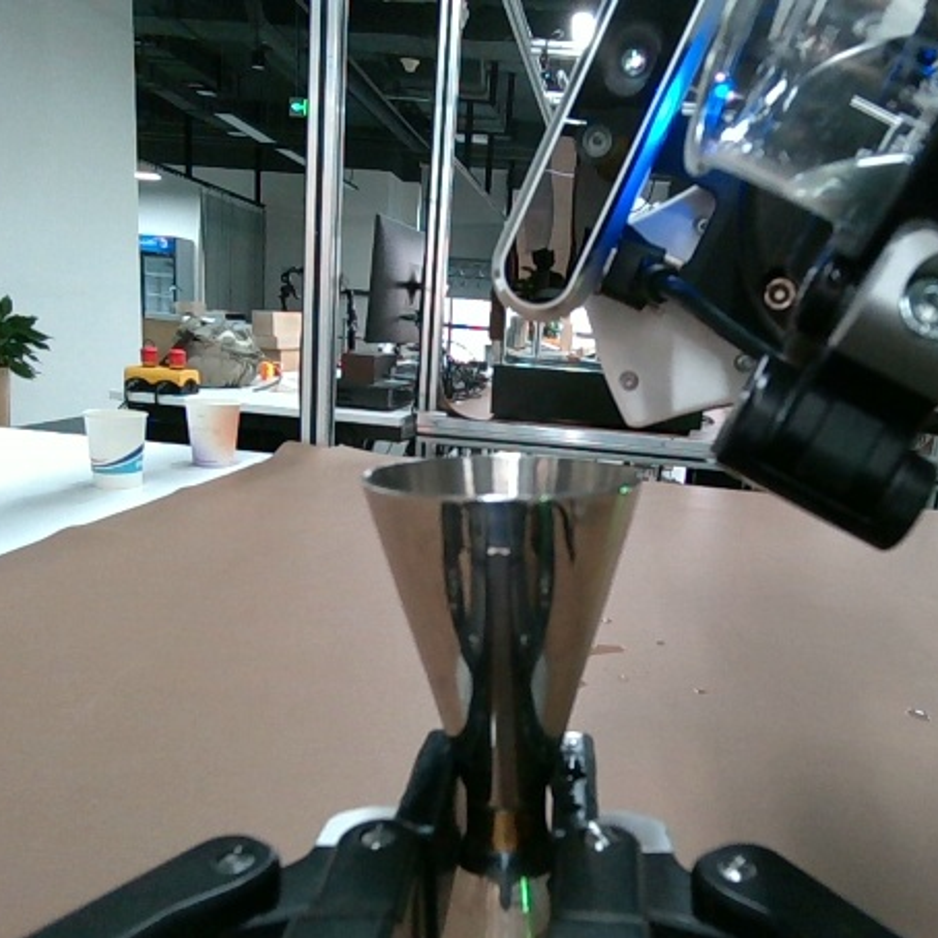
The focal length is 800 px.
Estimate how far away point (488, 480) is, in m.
0.147
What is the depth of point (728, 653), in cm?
55.4
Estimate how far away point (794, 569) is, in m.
0.788
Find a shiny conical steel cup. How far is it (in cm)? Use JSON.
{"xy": [503, 542], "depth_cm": 11.5}
